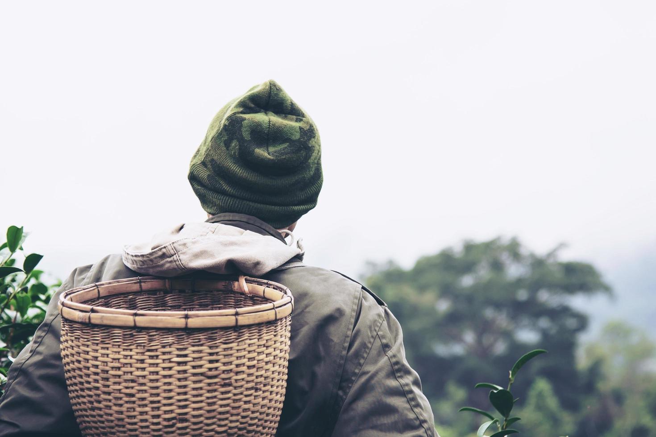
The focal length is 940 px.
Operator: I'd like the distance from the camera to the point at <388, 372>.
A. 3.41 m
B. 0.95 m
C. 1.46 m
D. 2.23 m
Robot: C.
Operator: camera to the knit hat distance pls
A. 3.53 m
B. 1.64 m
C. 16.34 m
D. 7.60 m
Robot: B.
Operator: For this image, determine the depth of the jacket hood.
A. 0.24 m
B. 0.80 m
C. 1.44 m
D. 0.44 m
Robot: C.
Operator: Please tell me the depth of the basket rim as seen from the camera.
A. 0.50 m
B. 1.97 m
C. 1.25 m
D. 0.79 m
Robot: C.
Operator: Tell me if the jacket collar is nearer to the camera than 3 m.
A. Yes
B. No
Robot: A.
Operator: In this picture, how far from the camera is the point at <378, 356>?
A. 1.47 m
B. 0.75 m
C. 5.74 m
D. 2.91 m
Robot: A.
